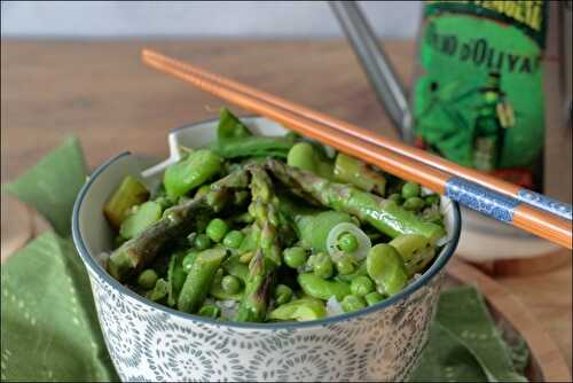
If you measured the asparagus spear located at (355, 203) with a tape, what would you get along its longest side?
1: 7 cm
2: 4 cm
1: 7 cm
Which of these two is further from the camera: the snow pea pod located at (252, 147), the bowl rim located at (250, 326)?
1: the bowl rim
2: the snow pea pod
2: the snow pea pod
Depth of the sliced green vegetable located at (199, 279) from the viewer?
1: 90 cm
2: 21 cm
3: 43 cm
3: 43 cm
